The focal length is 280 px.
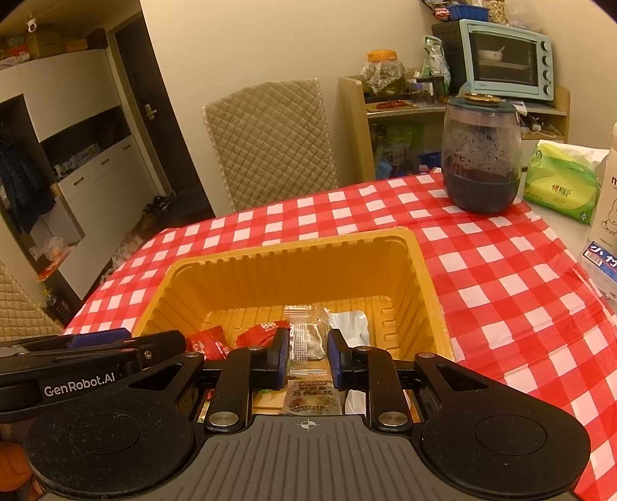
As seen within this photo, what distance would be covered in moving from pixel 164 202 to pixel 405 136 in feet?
8.18

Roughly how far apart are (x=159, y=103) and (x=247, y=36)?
2.08 metres

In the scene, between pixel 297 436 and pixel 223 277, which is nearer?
pixel 297 436

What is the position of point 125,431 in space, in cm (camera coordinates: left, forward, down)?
(3.9, 4.5, 3.6)

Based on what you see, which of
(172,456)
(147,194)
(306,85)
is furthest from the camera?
(147,194)

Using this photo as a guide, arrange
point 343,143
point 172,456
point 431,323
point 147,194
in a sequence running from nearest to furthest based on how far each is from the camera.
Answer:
1. point 172,456
2. point 431,323
3. point 343,143
4. point 147,194

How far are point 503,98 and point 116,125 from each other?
312.4cm

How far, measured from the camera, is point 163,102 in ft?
7.69

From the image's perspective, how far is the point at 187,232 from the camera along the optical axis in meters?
0.52

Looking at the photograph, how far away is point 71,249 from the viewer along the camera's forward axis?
1618 mm

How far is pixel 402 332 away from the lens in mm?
246

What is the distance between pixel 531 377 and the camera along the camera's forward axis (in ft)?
0.59

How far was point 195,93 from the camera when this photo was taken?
3.382 ft

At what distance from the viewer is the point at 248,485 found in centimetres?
3.8

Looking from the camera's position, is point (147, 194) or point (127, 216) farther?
point (147, 194)

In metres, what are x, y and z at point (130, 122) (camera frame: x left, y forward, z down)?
(1.843, 2.304, -1.490)

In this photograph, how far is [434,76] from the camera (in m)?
0.84

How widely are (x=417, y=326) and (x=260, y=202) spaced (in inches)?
38.59

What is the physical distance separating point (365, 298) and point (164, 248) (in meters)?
0.39

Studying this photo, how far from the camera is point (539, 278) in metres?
0.25

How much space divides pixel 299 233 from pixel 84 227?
2.18 meters

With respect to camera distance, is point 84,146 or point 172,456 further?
point 84,146

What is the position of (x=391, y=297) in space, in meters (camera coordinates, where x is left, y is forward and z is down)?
(-0.087, 0.289, 0.032)
